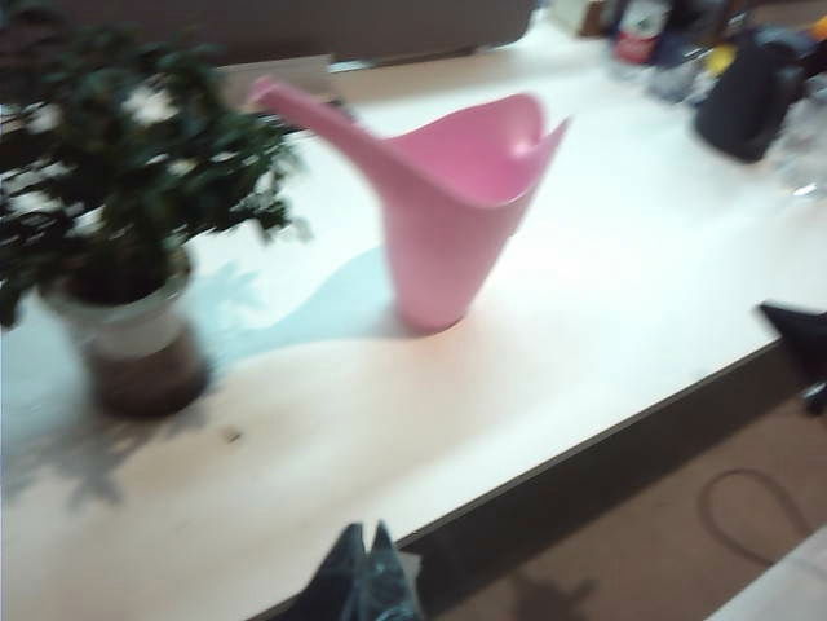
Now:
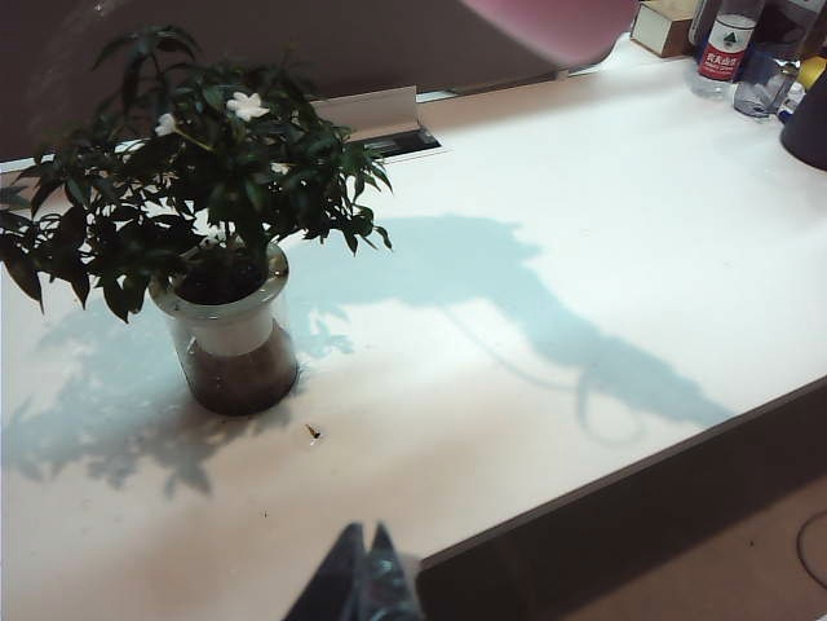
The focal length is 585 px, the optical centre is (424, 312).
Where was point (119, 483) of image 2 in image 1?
[15, 498]
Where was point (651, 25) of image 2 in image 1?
[569, 4]
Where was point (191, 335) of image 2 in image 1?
[88, 337]
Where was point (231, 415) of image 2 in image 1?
[139, 418]
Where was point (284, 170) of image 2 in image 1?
[187, 168]
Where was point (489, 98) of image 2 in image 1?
[409, 74]
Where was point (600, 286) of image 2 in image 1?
[520, 272]
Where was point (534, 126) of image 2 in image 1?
[455, 104]
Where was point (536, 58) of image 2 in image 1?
[457, 34]
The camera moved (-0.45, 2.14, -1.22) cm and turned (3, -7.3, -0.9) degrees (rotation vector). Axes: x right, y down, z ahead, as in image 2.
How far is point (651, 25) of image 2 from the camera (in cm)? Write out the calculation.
In image 1: (569, 4)
Lens distortion: small
With the camera's turn undone = (569, 4) rotated by (-3, 7.3, 0.9) degrees = (651, 33)
Disparity in y = 33 − 25 = 8 px, too small to triangulate
Depth by eye ≈ 120.7 cm
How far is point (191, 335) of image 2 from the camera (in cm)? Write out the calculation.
In image 1: (88, 337)
Lens distortion: small
With the camera's turn undone = (88, 337) rotated by (-3, 7.3, 0.9) degrees = (179, 361)
Disparity in y = 361 − 335 = 26 px
Pixels from centre = 361 − 312 = 49 px
Depth = (focal length × move down − pixels from centre × move ahead) / disparity = (585 × 2.14 − 49 × (-1.22)) / 26 = (1251.9 − (-59.78)) / 26 = 1311.68 / 26 = 50.4 cm
